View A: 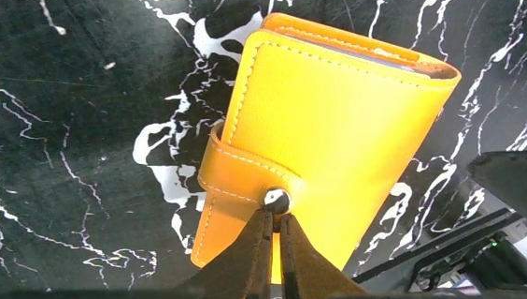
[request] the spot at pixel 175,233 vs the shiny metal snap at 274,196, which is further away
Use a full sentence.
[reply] Of the spot at pixel 175,233 and the shiny metal snap at 274,196, the one farther from the camera is the spot at pixel 175,233.
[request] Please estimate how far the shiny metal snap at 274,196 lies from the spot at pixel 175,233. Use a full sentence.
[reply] The shiny metal snap at 274,196 and the spot at pixel 175,233 are 8.5 cm apart.
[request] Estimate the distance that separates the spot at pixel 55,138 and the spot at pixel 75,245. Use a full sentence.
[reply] distance from the spot at pixel 55,138 to the spot at pixel 75,245 is roughly 5.9 cm
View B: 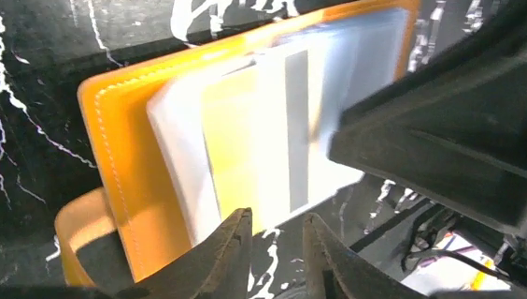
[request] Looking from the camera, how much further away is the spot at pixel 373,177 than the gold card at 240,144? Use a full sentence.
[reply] The spot at pixel 373,177 sits deeper in the scene than the gold card at 240,144, by 11.6 cm.
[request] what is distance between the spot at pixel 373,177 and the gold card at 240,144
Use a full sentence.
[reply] Measured point to point, the spot at pixel 373,177 and the gold card at 240,144 are 14.6 cm apart.
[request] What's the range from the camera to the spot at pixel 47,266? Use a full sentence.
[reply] The camera depth at the spot at pixel 47,266 is 14.9 cm.
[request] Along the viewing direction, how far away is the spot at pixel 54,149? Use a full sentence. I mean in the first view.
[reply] The camera sees the spot at pixel 54,149 at a depth of 14.5 cm.
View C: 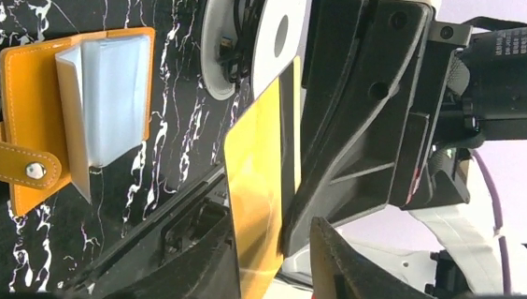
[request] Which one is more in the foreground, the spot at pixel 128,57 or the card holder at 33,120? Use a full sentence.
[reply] Looking at the spot at pixel 128,57 and the card holder at 33,120, the camera sits closer to the card holder at 33,120.
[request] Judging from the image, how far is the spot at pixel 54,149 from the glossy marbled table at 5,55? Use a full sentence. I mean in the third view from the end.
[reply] A string stretched from the spot at pixel 54,149 to the glossy marbled table at 5,55 would measure 3.7 cm.
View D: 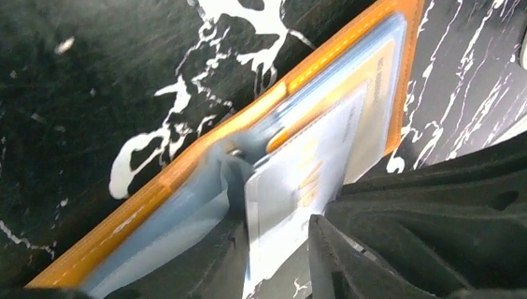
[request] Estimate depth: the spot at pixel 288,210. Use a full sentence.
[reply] The z-distance from the camera to the spot at pixel 288,210 is 15.4 cm.
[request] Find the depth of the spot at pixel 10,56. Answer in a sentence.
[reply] The distance between the camera and the spot at pixel 10,56 comes out to 7.0 cm.
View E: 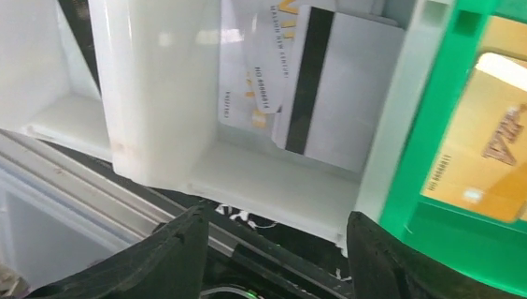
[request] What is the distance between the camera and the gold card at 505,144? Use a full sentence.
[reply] In this image, the depth of the gold card at 505,144 is roughly 19.3 cm.
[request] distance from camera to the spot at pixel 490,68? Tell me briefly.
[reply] The depth of the spot at pixel 490,68 is 18.0 cm.
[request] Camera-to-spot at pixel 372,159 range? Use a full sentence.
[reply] In camera coordinates, the spot at pixel 372,159 has a depth of 14.6 cm.
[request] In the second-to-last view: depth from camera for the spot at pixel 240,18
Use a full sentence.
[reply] The spot at pixel 240,18 has a depth from the camera of 9.9 cm.
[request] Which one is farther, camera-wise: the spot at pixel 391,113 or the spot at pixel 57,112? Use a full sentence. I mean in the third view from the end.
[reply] Of the two, the spot at pixel 391,113 and the spot at pixel 57,112, the farther is the spot at pixel 57,112.
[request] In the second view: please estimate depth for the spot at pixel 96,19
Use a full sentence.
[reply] The spot at pixel 96,19 appears at a camera distance of 11.6 cm.
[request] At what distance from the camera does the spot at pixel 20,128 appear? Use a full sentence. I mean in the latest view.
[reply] From the look of it, the spot at pixel 20,128 is 26.9 cm from the camera.
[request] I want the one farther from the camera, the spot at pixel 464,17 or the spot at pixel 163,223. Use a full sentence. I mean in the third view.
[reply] Checking the spot at pixel 464,17 against the spot at pixel 163,223, the farther from the camera turns out to be the spot at pixel 464,17.
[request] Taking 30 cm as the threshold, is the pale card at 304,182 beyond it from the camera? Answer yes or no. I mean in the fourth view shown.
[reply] no
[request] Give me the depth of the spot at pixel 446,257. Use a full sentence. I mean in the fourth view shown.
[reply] The image puts the spot at pixel 446,257 at a depth of 14.6 cm.
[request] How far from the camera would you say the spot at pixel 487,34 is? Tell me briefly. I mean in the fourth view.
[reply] The spot at pixel 487,34 sits 21.8 cm from the camera.
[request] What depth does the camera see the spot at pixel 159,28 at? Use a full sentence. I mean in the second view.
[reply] The camera sees the spot at pixel 159,28 at a depth of 12.9 cm.
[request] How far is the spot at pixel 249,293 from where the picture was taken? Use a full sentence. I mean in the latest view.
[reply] The camera is separated from the spot at pixel 249,293 by 32.6 cm.
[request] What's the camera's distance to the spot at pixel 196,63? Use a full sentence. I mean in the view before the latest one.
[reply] The estimated depth of the spot at pixel 196,63 from the camera is 9.8 cm.
